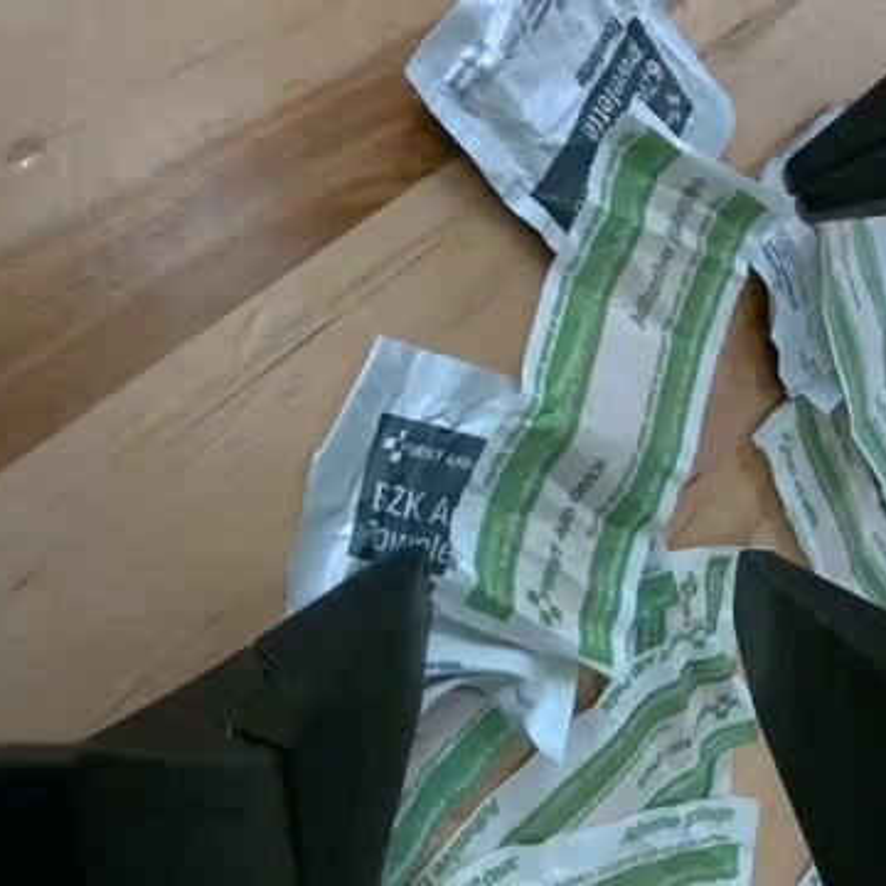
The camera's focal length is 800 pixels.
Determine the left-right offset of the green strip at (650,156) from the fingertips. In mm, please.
Just about 13 mm to the right.

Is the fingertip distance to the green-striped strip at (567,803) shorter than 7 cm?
Yes

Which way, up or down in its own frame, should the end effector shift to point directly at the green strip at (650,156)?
Go up.

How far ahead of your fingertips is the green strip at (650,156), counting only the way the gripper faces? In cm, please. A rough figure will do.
4 cm ahead.

